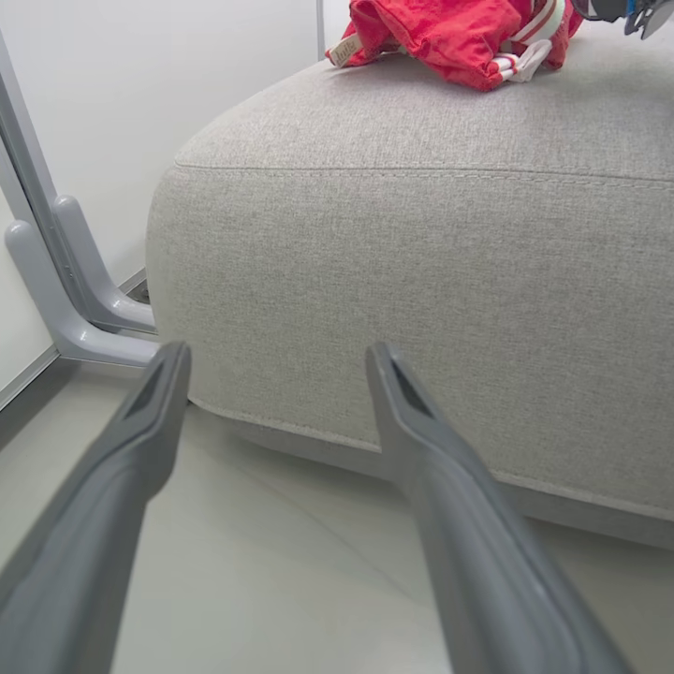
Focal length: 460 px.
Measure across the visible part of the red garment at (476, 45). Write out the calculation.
Actual span ≈ 16.4 cm
Edges: (348, 45), (567, 45)
Span in the image = 567 - 348 = 219 px
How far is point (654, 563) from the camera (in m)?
0.387
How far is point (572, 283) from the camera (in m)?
0.247
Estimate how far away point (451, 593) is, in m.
0.062
